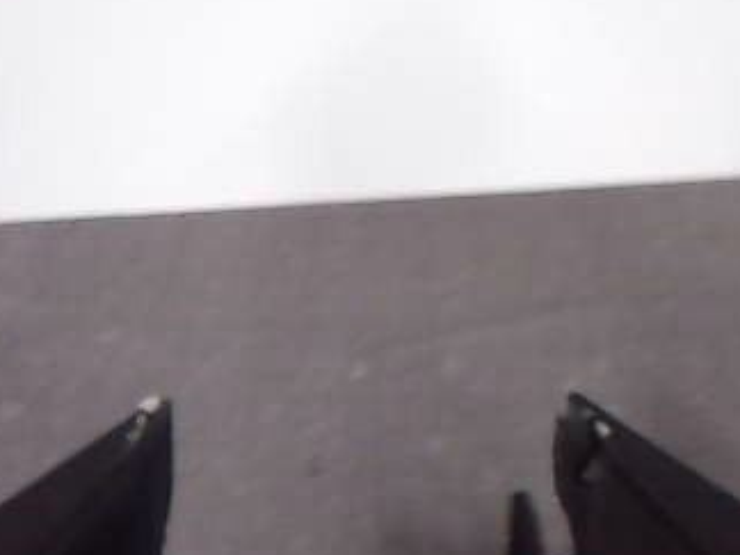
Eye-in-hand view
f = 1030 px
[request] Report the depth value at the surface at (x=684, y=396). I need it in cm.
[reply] It's roughly 69.9cm from the lens.
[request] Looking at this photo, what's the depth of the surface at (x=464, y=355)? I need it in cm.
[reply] Somewhere near 74.0cm.
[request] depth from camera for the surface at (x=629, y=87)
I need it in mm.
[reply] Roughly 833mm from the viewpoint.
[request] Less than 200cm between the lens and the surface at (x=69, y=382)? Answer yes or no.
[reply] yes
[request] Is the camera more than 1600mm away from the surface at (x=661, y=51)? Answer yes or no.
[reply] no
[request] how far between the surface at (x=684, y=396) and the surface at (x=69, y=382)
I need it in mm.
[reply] Looks like 423mm.
